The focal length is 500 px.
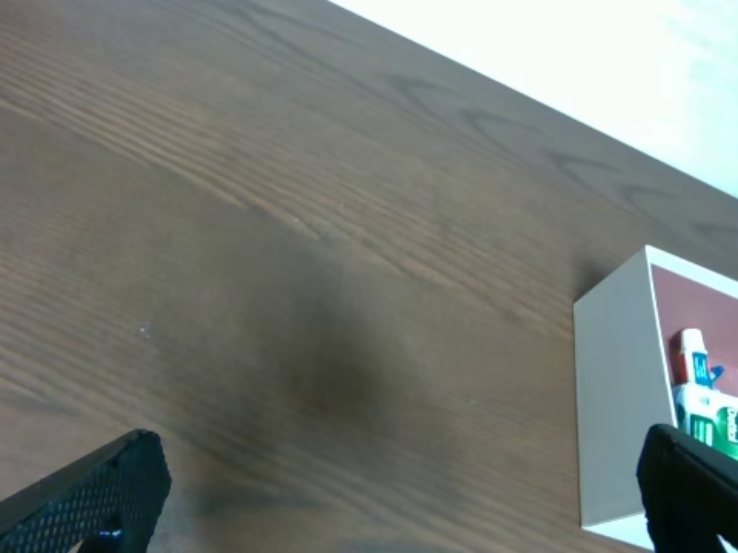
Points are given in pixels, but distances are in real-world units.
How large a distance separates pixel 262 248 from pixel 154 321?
0.307 ft

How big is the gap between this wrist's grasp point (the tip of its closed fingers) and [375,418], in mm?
243

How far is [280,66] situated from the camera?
0.505 m

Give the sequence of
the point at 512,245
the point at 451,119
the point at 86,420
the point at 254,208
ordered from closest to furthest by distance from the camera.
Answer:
the point at 86,420 → the point at 254,208 → the point at 512,245 → the point at 451,119

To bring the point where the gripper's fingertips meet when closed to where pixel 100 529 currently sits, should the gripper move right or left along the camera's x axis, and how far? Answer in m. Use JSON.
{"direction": "left", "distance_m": 0.046}

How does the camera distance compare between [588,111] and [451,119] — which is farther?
[588,111]

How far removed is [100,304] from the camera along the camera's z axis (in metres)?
0.320

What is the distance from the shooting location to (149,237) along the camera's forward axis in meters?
0.356

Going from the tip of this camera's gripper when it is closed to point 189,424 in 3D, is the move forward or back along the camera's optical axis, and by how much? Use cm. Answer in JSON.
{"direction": "forward", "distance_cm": 20.1}

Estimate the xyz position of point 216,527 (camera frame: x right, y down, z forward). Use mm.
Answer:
(-82, 135, 271)

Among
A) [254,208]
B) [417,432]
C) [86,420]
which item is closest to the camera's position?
[86,420]

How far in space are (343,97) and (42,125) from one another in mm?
261

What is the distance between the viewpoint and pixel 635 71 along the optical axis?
1.820 feet

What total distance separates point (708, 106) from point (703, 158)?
0.072 m

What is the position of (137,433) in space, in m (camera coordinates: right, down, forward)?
(-0.042, 0.029, 0.092)

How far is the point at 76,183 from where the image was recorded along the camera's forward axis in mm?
364

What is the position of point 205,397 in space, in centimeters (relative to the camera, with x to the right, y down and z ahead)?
(-9.9, 7.3, 30.7)

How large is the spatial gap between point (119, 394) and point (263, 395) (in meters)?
0.082

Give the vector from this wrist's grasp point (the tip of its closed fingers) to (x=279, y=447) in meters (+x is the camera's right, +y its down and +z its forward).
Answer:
(-0.057, 0.069, 0.208)

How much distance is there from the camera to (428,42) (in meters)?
0.605

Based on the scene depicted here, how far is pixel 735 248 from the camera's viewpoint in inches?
22.45

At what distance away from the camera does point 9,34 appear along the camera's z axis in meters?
0.424

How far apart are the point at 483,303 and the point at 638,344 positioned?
12.1 centimetres

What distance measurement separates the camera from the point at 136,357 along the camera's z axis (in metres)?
0.308

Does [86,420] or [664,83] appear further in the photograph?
[664,83]

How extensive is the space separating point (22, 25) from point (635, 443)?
58.0 cm

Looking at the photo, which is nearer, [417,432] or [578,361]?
[417,432]
